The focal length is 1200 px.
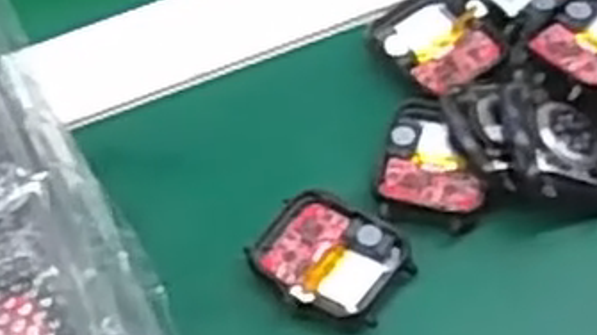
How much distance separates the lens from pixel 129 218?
38.0 cm

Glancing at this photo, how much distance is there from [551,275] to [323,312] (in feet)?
0.235

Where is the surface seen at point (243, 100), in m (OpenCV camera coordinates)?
(-0.019, -0.023, 0.408)

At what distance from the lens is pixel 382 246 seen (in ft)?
1.214

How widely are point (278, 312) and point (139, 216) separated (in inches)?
2.22

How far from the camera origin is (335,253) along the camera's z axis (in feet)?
1.215

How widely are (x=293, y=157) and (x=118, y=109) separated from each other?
62 millimetres

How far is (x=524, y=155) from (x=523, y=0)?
0.265ft

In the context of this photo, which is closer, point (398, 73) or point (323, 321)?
point (323, 321)

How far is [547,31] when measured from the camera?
1.325 feet

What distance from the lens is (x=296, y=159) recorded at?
1.285 feet

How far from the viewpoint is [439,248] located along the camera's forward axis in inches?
14.66

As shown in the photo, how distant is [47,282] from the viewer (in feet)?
0.920

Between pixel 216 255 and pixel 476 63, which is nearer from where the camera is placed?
pixel 216 255

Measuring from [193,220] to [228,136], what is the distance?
35mm

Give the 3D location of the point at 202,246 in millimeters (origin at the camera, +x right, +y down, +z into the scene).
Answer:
(-30, 25, 374)

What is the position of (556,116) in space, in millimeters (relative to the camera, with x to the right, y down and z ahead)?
(81, -16, 376)

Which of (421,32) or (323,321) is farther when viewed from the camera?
(421,32)

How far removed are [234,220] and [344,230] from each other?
3.5 centimetres

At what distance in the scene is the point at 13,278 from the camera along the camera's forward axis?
282mm

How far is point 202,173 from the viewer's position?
390 mm
